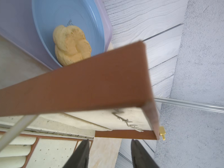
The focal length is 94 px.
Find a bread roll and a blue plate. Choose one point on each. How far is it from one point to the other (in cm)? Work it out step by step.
Bread roll: pixel (70, 46), depth ≈ 19.3 cm
Blue plate: pixel (63, 17), depth ≈ 21.0 cm
Difference across the image ≈ 7.1 cm
Depth difference = 21.0 - 19.3 = 1.7 cm
Distance = √(difference across the image² + depth difference²) = √(7.1² + 1.7²) = 7.3 cm
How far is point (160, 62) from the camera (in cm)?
44.9
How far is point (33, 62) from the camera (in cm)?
17.9
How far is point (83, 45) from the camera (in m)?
0.222
